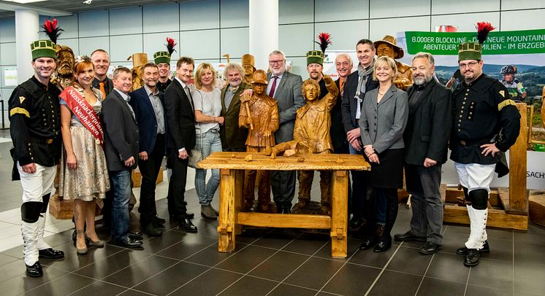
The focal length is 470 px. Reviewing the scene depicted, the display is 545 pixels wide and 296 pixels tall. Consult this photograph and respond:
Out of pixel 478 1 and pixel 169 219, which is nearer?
pixel 169 219

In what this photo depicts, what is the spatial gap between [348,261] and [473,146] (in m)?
1.39

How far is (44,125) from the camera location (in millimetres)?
3652

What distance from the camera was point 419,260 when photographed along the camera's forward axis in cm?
393

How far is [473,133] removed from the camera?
12.6 ft

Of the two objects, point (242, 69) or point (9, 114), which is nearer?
point (9, 114)

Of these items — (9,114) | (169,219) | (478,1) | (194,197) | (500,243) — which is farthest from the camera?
(478,1)

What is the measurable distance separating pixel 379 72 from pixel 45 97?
2.69m

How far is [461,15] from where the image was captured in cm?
930

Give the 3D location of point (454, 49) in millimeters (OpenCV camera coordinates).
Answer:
(2964, -1610, 7660)

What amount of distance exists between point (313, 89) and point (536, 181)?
3875 mm

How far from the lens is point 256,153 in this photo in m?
4.38

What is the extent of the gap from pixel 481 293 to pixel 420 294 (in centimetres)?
43

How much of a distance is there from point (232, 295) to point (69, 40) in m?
13.5

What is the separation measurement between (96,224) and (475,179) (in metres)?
3.74

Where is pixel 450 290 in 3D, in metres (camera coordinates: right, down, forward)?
(1.25, 1.01, 3.32)

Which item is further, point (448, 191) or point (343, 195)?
point (448, 191)

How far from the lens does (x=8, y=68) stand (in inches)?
651

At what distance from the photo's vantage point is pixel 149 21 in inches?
508

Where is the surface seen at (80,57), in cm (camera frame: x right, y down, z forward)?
(-187, -88, 460)

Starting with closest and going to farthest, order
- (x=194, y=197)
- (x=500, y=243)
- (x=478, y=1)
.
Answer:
(x=500, y=243) → (x=194, y=197) → (x=478, y=1)

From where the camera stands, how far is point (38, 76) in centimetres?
365

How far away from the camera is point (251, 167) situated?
12.7 feet
